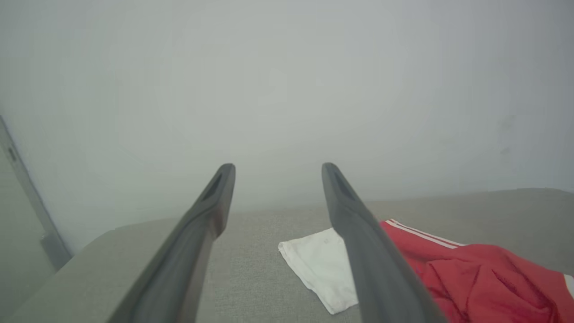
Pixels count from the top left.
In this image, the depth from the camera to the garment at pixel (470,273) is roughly 9.3 inches.
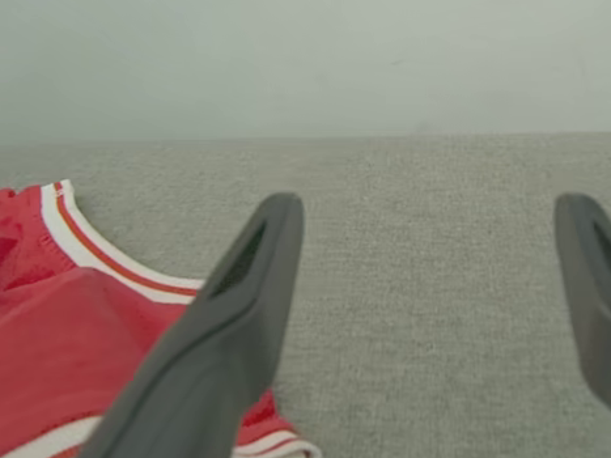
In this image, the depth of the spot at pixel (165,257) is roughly 11.8 inches.
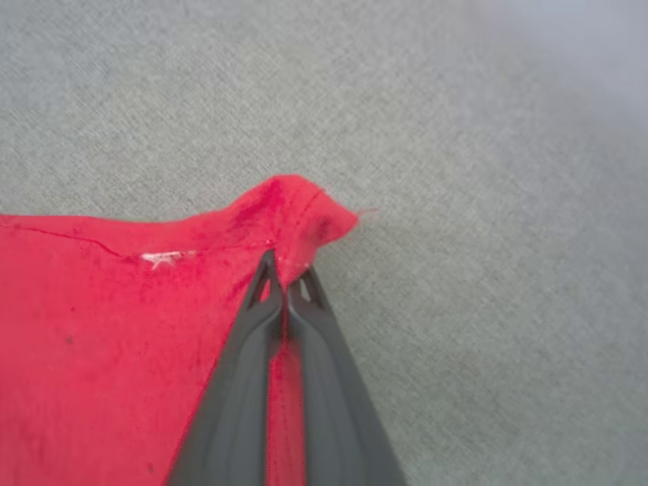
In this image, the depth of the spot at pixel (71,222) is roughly 5.6 inches.
